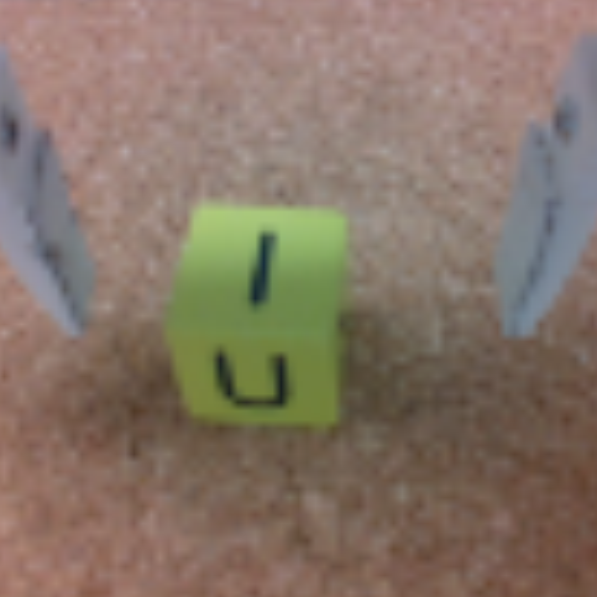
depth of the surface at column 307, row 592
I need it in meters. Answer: 0.180 meters
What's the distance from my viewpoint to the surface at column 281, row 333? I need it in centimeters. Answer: 17.7 centimeters
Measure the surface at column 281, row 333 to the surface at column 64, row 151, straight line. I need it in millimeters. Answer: 116 millimeters
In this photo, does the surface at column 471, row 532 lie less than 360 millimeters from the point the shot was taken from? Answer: yes
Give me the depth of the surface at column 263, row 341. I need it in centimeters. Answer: 17.9 centimeters
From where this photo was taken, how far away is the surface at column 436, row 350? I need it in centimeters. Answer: 21.4 centimeters
